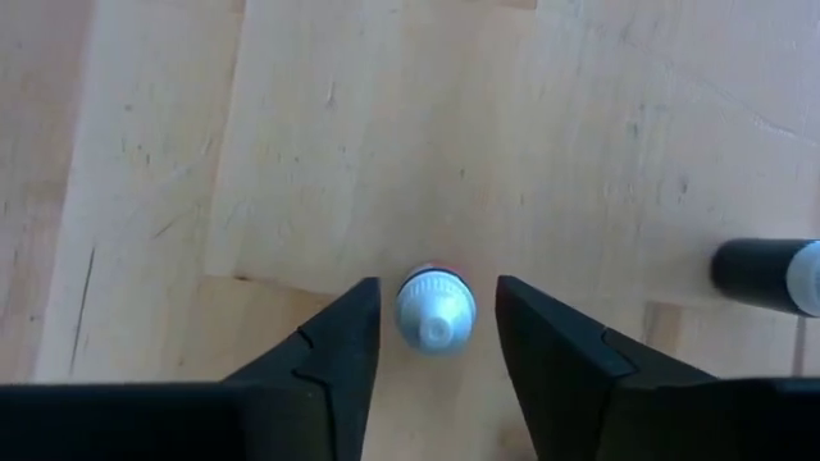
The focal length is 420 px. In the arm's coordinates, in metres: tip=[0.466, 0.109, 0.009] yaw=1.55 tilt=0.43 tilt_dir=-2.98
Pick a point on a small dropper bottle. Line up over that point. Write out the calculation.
Small dropper bottle: pixel (436, 309)
Where the gripper would land: (446, 299)
Gap right in the image ≈ -0.002 m
Gap up in the image ≈ -0.001 m
Image right, in the arm's axes = (cos(yaw), sin(yaw)) = (cos(1.55), sin(1.55)) = (0.021, 1.000)
Image up, in the arm's axes = (-sin(yaw), cos(yaw)) = (-1.000, 0.021)
Move = gap right × image right + gap up × image up = -0.002 × (0.021, 1.000) + (-0.001) × (-1.000, 0.021) = (0.001, -0.002) m
Goal = tip + move = (0.466, 0.109) + (0.001, -0.002) = (0.467, 0.107) m
Length of the move = √(0.001² + (-0.002)²) = 0.002 m
Lined up to begin with (within 0.02 m)? 0.002 < 0.02, so yes
